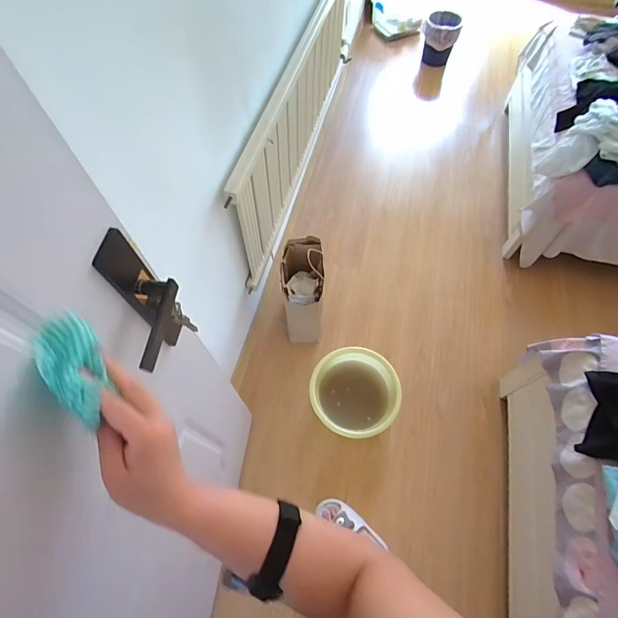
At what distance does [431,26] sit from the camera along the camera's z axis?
2.243 meters

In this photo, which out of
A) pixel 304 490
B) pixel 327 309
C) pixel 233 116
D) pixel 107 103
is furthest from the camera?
pixel 327 309

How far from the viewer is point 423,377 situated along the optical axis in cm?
145.5

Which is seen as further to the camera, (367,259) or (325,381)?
(367,259)

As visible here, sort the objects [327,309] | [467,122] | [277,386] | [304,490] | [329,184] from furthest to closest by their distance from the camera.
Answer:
1. [467,122]
2. [329,184]
3. [327,309]
4. [277,386]
5. [304,490]

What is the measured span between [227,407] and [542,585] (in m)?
0.956

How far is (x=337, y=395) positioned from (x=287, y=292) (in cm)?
43.5

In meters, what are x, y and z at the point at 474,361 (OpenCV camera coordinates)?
(0.682, 0.216, 1.488)

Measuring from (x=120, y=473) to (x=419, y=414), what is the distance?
124.2 cm

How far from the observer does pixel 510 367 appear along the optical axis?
4.810 ft

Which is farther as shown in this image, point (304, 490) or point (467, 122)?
point (467, 122)

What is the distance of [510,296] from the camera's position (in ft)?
5.225

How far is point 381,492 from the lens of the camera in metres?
1.256

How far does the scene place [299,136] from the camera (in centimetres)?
146.5

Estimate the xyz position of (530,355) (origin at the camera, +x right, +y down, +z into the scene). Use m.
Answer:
(0.713, 0.151, 1.163)

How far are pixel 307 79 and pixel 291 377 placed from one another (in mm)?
1152

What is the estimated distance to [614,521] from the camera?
0.766m

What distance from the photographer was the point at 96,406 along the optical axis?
313 mm

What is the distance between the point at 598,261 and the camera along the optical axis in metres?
1.478

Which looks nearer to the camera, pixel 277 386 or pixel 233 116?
pixel 233 116

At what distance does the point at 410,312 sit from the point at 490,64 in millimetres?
1681

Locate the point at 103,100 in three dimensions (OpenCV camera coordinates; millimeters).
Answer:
(-403, -408, 708)

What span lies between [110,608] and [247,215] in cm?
90.4
